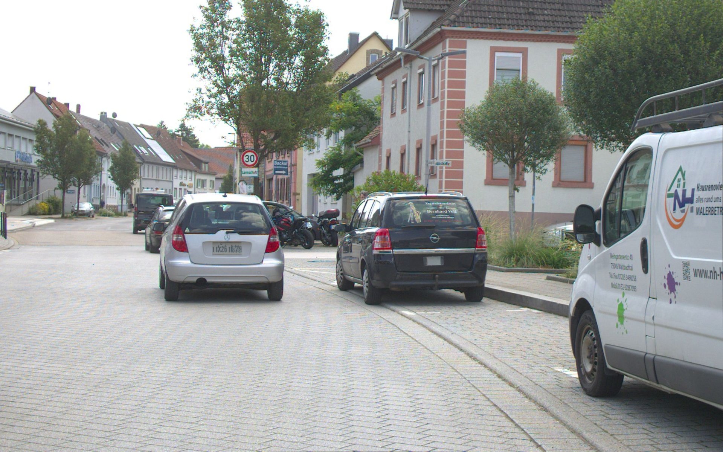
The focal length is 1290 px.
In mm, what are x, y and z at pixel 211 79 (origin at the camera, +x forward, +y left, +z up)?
(45159, 5159, 4943)

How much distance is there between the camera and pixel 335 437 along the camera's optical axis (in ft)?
27.4

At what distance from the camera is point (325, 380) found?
10.7 metres

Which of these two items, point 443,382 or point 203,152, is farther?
point 203,152

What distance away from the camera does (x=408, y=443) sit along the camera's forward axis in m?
8.10

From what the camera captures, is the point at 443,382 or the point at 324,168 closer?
the point at 443,382

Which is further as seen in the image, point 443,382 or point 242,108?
point 242,108

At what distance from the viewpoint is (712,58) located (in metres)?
18.4

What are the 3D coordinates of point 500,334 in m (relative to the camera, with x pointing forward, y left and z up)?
(14.25, -1.56, -1.24)

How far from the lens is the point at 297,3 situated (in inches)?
1720

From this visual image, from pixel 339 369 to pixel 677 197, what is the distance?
437cm

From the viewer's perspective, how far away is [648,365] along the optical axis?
8549mm

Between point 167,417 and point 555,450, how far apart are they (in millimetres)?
2827

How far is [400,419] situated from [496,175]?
33.6m

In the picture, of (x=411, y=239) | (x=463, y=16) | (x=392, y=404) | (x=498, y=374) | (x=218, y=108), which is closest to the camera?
(x=392, y=404)

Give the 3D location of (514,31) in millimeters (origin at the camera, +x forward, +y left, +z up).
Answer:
(41937, -5052, 6134)

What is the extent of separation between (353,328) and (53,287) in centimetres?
765

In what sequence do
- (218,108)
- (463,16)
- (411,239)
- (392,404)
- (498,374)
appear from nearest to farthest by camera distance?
1. (392,404)
2. (498,374)
3. (411,239)
4. (463,16)
5. (218,108)

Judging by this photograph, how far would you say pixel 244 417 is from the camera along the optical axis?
8986 mm

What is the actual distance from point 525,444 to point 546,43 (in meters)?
35.2

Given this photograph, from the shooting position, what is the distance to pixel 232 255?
18.2 metres

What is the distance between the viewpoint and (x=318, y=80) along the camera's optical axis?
4440cm

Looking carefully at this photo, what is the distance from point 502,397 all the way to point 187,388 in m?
2.54
